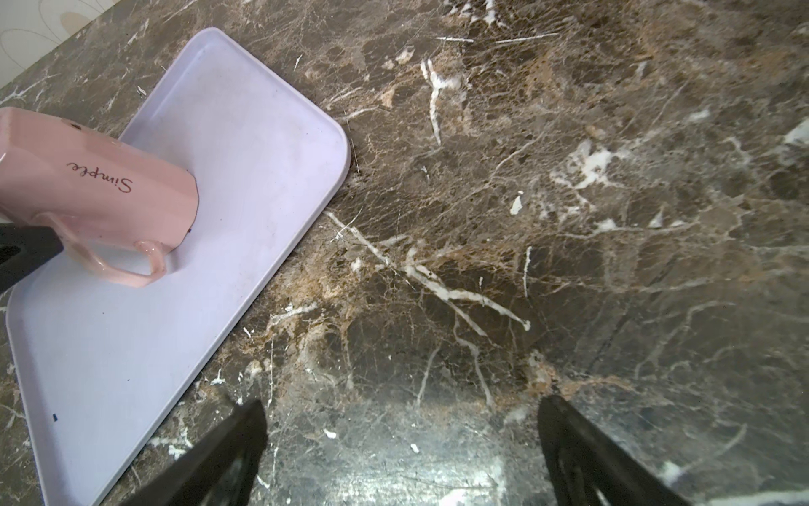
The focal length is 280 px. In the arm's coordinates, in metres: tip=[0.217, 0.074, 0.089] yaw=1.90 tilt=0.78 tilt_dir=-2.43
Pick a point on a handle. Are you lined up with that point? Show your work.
Handle: pixel (136, 278)
Where the gripper would land, going straight down: (448, 374)
Offset right in the picture: about -0.257 m
Offset up in the picture: about 0.064 m
Picture right, in the arm's axes = (cos(yaw), sin(yaw)) = (cos(1.90), sin(1.90)) = (-0.323, 0.946)
Picture up, in the arm's axes = (-sin(yaw), cos(yaw)) = (-0.946, -0.323)
Move = offset right * picture right + offset up * picture up = -0.257 * (-0.323, 0.946) + 0.064 * (-0.946, -0.323) = (0.022, -0.264) m
Goal = tip + move = (0.217, 0.074) + (0.022, -0.264) = (0.239, -0.190) m
Distance to move = sqrt(0.022^2 + (-0.264)^2) = 0.265 m
Lined up (within 0.02 m)? 0.265 >= 0.02, so no
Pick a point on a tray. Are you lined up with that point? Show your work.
Tray: pixel (113, 346)
Where the gripper would land, going straight down: (448, 374)
Offset right in the picture: about -0.315 m
Offset up in the picture: about 0.010 m
Picture right, in the arm's axes = (cos(yaw), sin(yaw)) = (cos(1.90), sin(1.90)) = (-0.323, 0.946)
Picture up, in the arm's axes = (-sin(yaw), cos(yaw)) = (-0.946, -0.323)
Move = offset right * picture right + offset up * picture up = -0.315 * (-0.323, 0.946) + 0.010 * (-0.946, -0.323) = (0.092, -0.301) m
Goal = tip + move = (0.217, 0.074) + (0.092, -0.301) = (0.309, -0.227) m
Distance to move = sqrt(0.092^2 + (-0.301)^2) = 0.315 m
Lined up (within 0.02 m)? 0.315 >= 0.02, so no
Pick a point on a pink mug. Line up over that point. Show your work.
Pink mug: pixel (80, 183)
Where the gripper would land, going straight down: (448, 374)
Offset right in the picture: about -0.241 m
Offset up in the picture: about 0.118 m
Picture right, in the arm's axes = (cos(yaw), sin(yaw)) = (cos(1.90), sin(1.90)) = (-0.323, 0.946)
Picture up, in the arm's axes = (-sin(yaw), cos(yaw)) = (-0.946, -0.323)
Move = offset right * picture right + offset up * picture up = -0.241 * (-0.323, 0.946) + 0.118 * (-0.946, -0.323) = (-0.034, -0.266) m
Goal = tip + move = (0.217, 0.074) + (-0.034, -0.266) = (0.183, -0.192) m
Distance to move = sqrt((-0.034)^2 + (-0.266)^2) = 0.268 m
Already lined up (within 0.02 m)? 0.268 >= 0.02, so no
